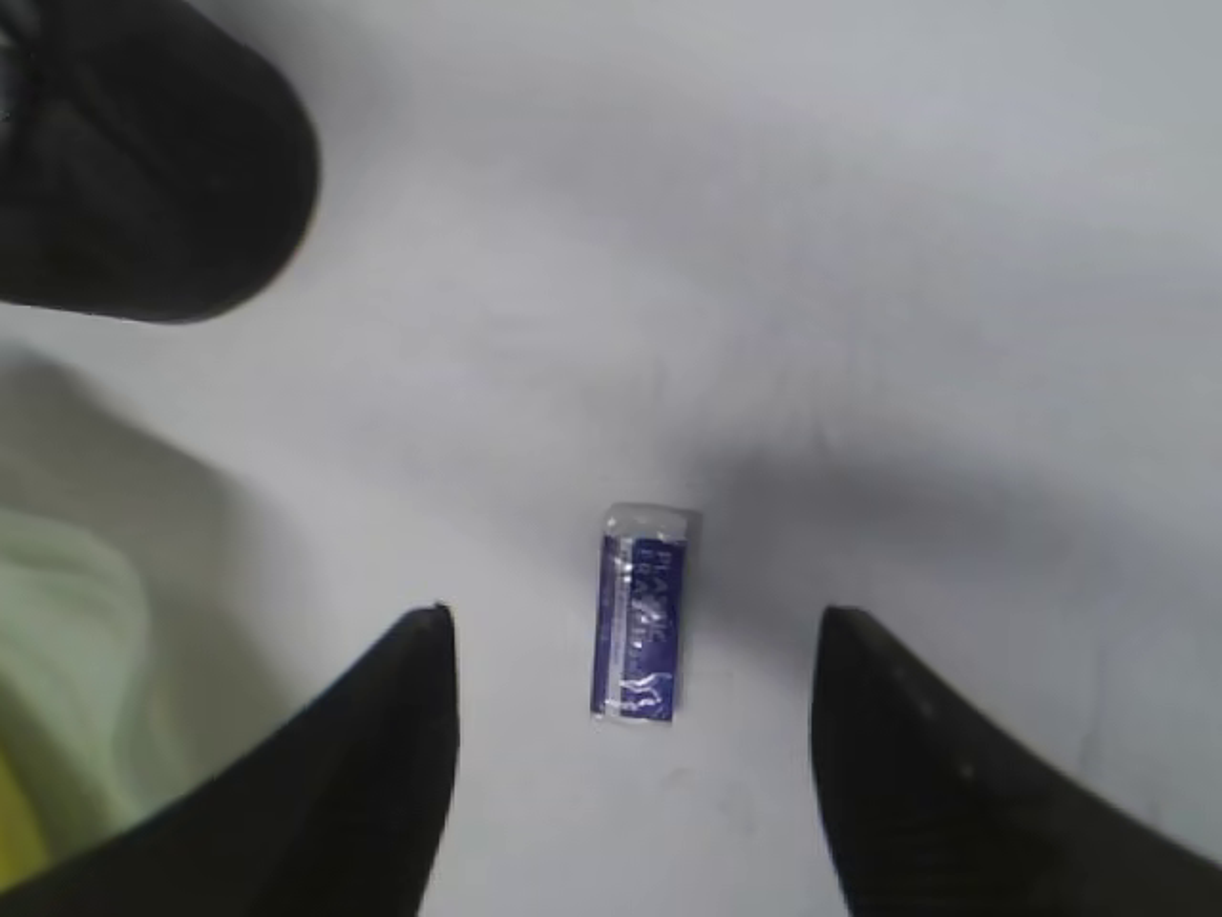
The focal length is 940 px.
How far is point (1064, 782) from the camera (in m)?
0.080
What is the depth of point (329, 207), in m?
0.263
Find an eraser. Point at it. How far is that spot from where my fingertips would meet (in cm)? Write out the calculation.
Where the fingertips would meet: pixel (632, 701), depth ~ 12.0 cm
Eraser: pixel (644, 614), depth ~ 23.3 cm
Ahead = object depth - fingertip depth = 23.3 - 12.0 = 11.3 cm
Right of the fingertips ~ 0.5 cm
Down from the fingertips ~ 1.2 cm
Total distance = sqrt(ahead**2 + right**2 + down**2) = sqrt(11.3**2 + 0.5**2 + 1.2**2) = 11.4 cm
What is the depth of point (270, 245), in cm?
23.8
